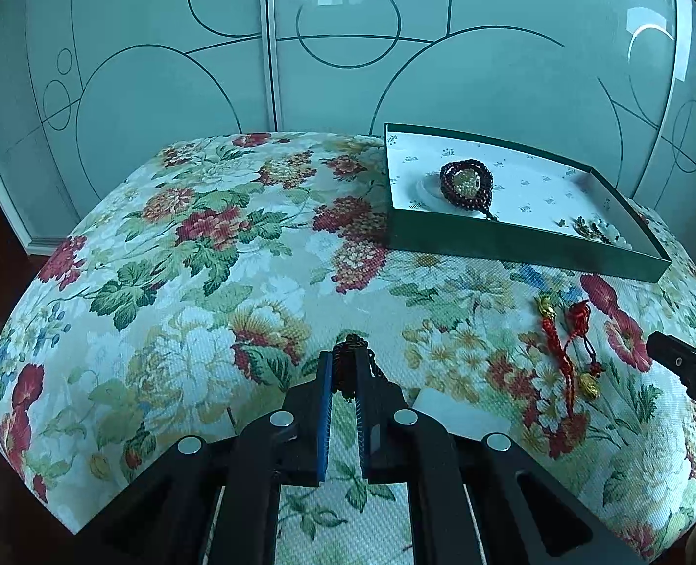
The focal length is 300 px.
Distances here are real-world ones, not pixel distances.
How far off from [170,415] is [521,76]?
559 millimetres

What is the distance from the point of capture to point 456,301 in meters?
0.19

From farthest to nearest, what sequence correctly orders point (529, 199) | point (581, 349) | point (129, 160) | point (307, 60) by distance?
point (129, 160), point (307, 60), point (529, 199), point (581, 349)

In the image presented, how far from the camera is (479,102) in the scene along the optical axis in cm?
36.7

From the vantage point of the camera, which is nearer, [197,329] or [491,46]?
[197,329]

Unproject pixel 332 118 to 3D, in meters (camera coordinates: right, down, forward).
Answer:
(-0.024, -0.261, 0.427)

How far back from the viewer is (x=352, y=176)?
30.2 cm

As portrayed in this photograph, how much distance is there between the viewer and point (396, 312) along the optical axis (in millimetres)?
182

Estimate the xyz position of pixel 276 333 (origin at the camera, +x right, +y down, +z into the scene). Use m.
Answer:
(-0.042, 0.030, 0.170)

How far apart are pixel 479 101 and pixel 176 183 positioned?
441 mm

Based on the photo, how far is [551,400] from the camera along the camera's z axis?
13.7 cm

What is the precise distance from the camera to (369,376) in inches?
3.69

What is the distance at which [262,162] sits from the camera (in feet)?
1.09

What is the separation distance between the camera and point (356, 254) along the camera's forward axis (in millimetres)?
217

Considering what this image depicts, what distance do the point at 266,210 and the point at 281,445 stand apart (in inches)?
8.87

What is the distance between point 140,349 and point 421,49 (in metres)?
0.48

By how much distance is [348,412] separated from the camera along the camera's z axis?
13.9 centimetres

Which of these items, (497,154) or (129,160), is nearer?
(497,154)

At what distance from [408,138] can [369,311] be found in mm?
267

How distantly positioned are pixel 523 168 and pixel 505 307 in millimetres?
275

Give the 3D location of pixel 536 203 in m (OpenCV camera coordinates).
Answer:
(0.213, -0.089, 0.284)

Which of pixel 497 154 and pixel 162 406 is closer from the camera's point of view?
pixel 162 406

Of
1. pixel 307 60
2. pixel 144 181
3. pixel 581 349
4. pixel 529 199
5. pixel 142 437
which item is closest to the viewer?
pixel 142 437
